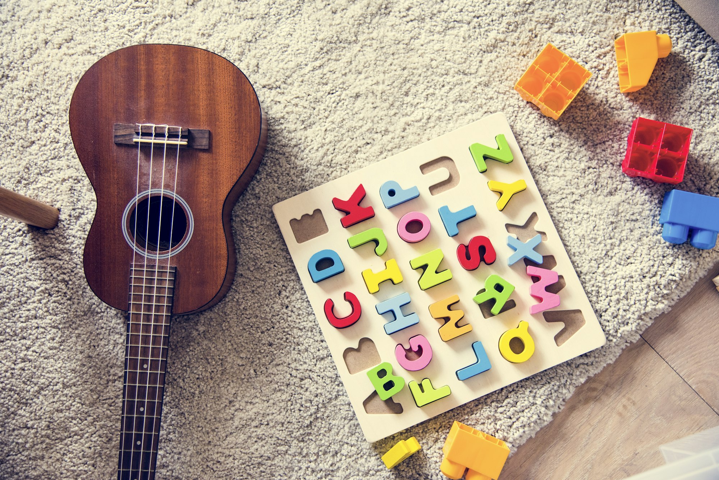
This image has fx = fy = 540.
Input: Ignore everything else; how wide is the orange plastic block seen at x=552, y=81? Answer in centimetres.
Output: 6.5cm
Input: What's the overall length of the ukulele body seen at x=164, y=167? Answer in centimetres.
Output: 26.4cm
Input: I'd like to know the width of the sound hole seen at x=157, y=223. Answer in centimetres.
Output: 5.7cm
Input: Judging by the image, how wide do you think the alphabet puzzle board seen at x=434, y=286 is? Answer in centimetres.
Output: 32.8cm
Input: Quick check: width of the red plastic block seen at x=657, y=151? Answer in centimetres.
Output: 6.6cm
